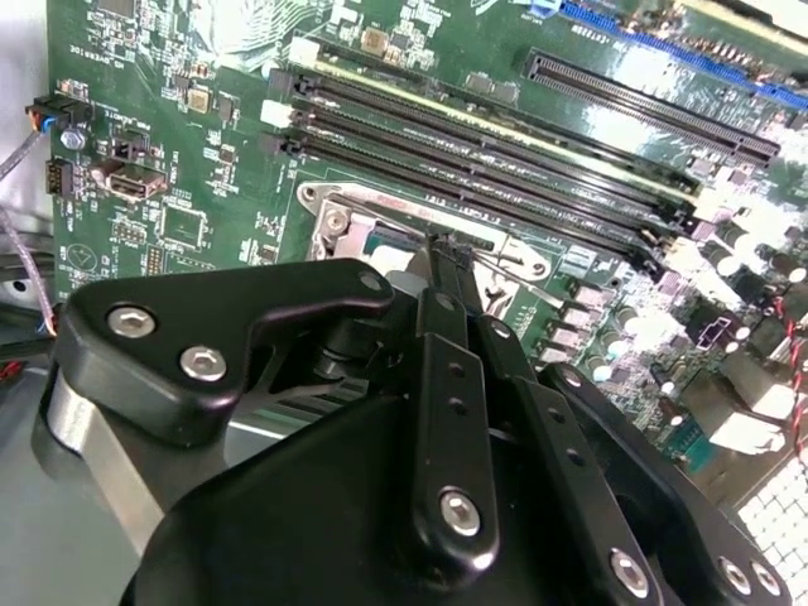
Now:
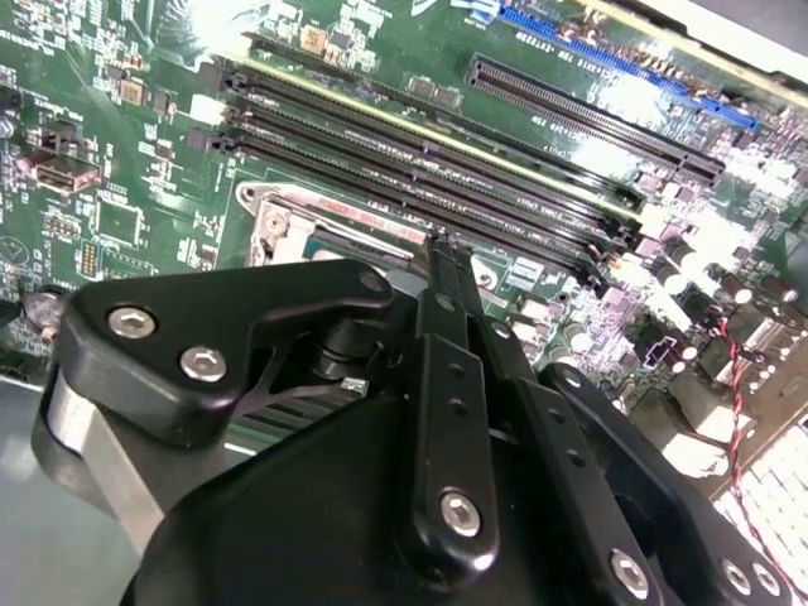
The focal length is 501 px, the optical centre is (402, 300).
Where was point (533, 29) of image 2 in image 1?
[591, 22]
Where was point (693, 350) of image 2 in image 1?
[746, 330]
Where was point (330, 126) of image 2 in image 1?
[389, 125]
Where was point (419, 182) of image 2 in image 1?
[477, 175]
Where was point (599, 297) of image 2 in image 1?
[654, 281]
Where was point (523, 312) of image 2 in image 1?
[577, 299]
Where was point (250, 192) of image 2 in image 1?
[310, 192]
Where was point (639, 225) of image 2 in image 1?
[693, 209]
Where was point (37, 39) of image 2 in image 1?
[108, 54]
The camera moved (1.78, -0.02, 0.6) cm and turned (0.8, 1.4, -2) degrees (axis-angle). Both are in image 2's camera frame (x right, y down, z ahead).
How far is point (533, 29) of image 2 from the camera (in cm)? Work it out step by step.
Same point in image 1: (591, 22)
Lens distortion: small
Without the rotation = (591, 22) rotated by (-0.8, -1.4, 2) degrees = (585, 40)
Disparity in x = 585 − 533 = 52 px
Pixels from centre = 585 − 402 = 183 px
Depth = (focal length × move right − pixels from centre × move ahead) / disparity = (501 × 1.78 − 183 × 0.6) / 52 = (891.78 − 109.8) / 52 = 781.98 / 52 = 15.0 cm
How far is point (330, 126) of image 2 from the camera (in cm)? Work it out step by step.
Same point in image 1: (389, 125)
Lens distortion: small
Without the rotation = (389, 125) rotated by (-0.8, -1.4, 2) degrees = (383, 132)
Disparity in x = 383 − 330 = 53 px
Pixels from centre = 383 − 402 = -19 px
Depth = (focal length × move right − pixels from centre × move ahead) / disparity = (501 × 1.78 − (-19) × 0.6) / 53 = (891.78 − (-11.4)) / 53 = 903.18 / 53 = 17.0 cm
